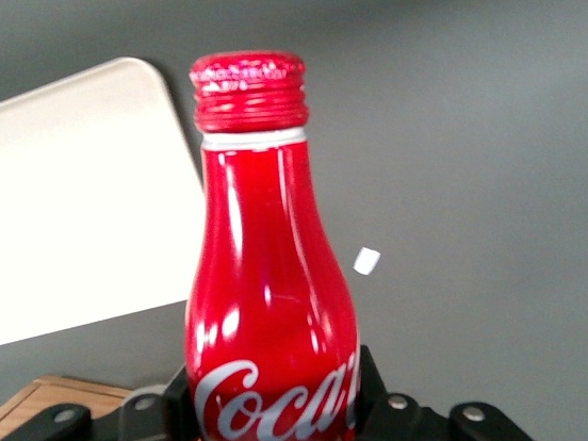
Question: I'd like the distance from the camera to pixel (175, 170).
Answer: 44.9 cm

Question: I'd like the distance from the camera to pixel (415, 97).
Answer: 40.0 cm

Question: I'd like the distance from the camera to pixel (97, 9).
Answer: 42.0 cm

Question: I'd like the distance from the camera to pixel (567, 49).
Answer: 37.3 cm

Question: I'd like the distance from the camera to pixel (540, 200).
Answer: 40.8 cm

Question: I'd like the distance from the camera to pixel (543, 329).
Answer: 44.0 cm

